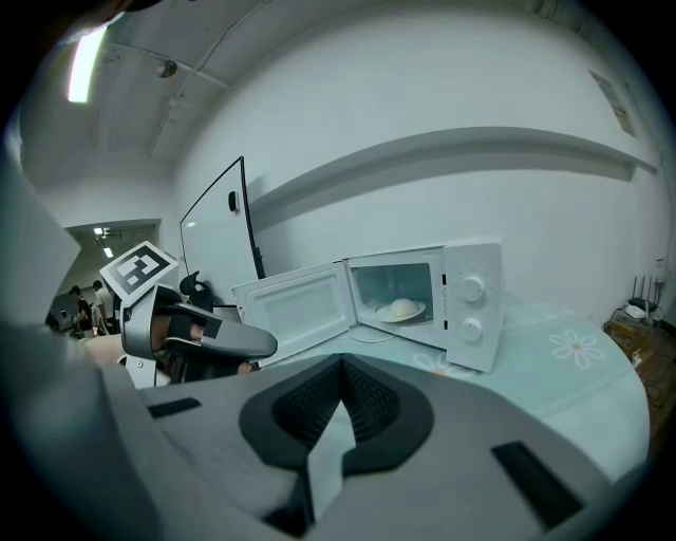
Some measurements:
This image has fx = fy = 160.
What's the depth of the black-framed board @ (217, 254) in this frame? I need it in millimetres.
Answer:
950
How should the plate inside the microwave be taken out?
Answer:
Grip its rim and keep it level while sliding it out.
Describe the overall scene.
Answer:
A white appliance with two dials and a swung-out door stands on a round table with a pale, flower-patterned cloth. A gripper fills the foreground, and a second gripper-like device with a black-and-white square marker is on the left. Behind them are plain white walls, and some people can be seen in the distance on the left.
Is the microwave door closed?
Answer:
No, it's open.
From this vantage point, how far off is the spot at (277, 237)? I need it in millimetres.
Answer:
1068
Please identify which of the spot at (311, 211) and the spot at (380, 384) is nearest the camera.
Answer:
spot at (380, 384)
